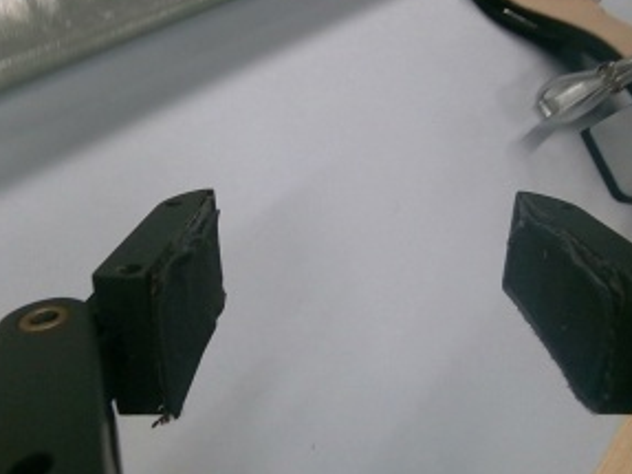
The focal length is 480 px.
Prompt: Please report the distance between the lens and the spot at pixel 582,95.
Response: Approx. 9.2 in

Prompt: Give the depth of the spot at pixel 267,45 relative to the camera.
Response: Approx. 9.9 in

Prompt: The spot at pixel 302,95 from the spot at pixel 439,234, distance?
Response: Approx. 3.8 in

